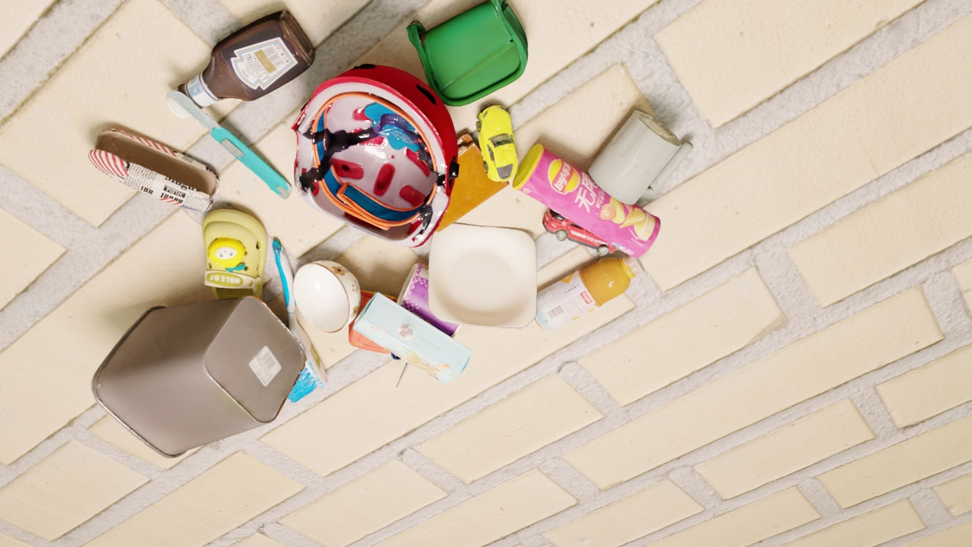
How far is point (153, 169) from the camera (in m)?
0.898
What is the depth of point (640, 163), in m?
0.927
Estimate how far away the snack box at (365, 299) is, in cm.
112.5
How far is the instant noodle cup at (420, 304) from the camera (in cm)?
108.9
